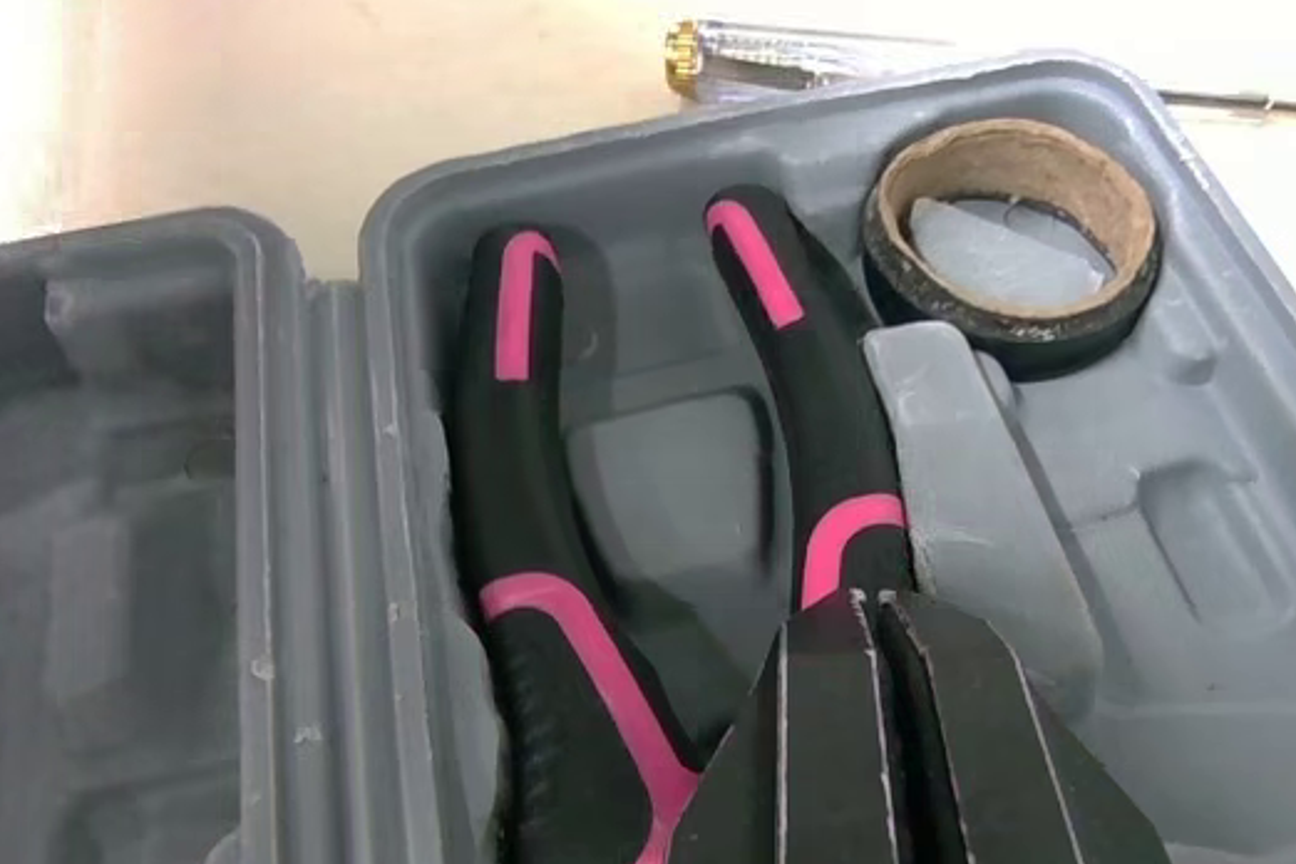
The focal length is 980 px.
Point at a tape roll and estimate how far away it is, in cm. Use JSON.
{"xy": [1016, 160], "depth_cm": 13.9}
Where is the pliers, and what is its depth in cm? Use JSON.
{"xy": [604, 760], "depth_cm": 9.4}
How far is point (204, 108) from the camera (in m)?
0.163
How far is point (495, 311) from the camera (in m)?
0.121
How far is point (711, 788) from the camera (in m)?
0.069
